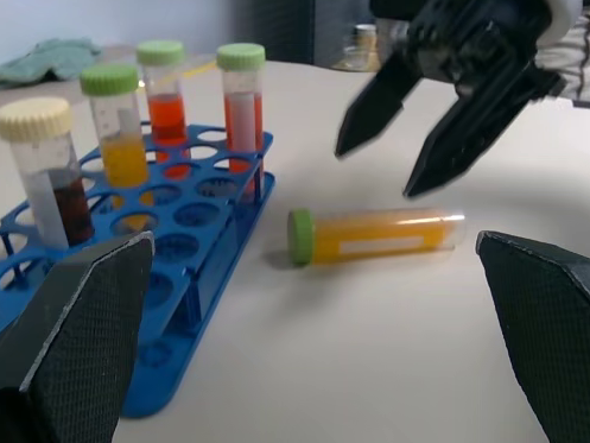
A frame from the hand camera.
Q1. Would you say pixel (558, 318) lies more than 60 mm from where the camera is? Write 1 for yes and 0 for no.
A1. 1

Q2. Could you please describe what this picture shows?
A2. A capped tube of orange-yellow liquid lies on a pale tabletop beside a blue rack holding four capped tubes, with dark gripper fingers at the sides and another dark gripper reaching in from the top right.

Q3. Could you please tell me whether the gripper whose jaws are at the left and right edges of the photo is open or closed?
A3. It is open.

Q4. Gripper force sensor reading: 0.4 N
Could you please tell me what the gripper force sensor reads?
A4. It reads 0.4 N.

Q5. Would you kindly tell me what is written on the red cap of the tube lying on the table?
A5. Its cap is green, not red.

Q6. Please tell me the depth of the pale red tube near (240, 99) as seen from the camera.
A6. Its depth is about 328 mm.

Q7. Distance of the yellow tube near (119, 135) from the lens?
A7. It's about 284 mm away.

